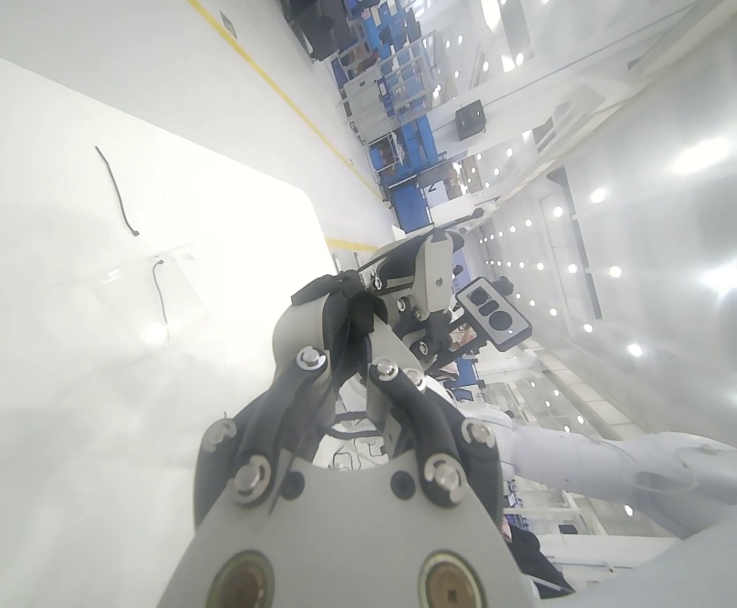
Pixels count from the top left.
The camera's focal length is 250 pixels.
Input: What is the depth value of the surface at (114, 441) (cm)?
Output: approx. 21.8 cm
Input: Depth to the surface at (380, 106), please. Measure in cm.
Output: approx. 456.0 cm
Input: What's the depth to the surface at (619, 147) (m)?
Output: approx. 4.083 m
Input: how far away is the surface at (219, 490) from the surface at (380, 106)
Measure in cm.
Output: approx. 573.6 cm
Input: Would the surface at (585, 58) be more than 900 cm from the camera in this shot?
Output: no
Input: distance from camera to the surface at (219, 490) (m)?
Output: approx. 0.063 m
